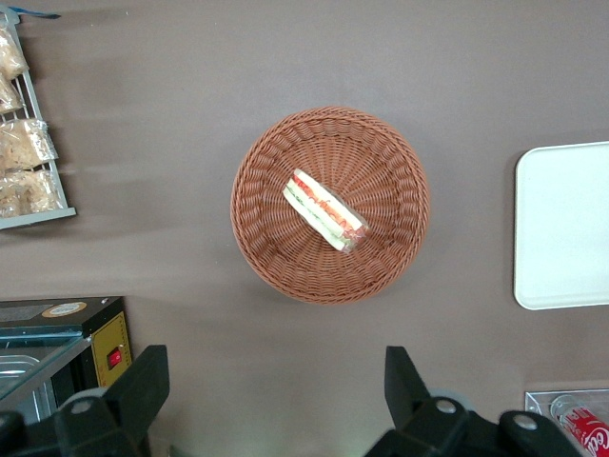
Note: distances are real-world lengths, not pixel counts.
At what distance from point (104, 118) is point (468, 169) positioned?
0.585 m

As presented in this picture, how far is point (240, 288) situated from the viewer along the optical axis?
63.3 centimetres

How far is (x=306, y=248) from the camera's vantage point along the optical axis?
23.70 inches

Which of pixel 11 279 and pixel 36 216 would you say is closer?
pixel 36 216

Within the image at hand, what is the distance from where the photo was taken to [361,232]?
1.603ft

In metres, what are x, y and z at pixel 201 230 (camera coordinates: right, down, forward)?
(-0.176, -0.004, 0.615)

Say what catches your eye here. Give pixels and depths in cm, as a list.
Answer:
- cream tray (566,228): 59.2 cm
- sandwich (324,212): 50.1 cm
- round reddish-brown basket (257,238): 58.2 cm

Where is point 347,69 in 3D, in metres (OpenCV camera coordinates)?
(0.062, -0.250, 0.559)

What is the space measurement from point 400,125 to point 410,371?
0.509 meters

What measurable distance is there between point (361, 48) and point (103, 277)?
1.862 ft

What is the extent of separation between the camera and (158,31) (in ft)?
1.831

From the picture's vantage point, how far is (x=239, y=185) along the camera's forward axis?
54.2 centimetres

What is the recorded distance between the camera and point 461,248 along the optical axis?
607 mm

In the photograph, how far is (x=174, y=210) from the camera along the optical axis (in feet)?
2.001

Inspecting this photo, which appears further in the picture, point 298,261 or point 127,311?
point 127,311

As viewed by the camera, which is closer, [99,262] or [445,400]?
[445,400]

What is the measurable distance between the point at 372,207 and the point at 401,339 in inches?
9.47

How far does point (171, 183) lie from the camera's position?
0.601 meters
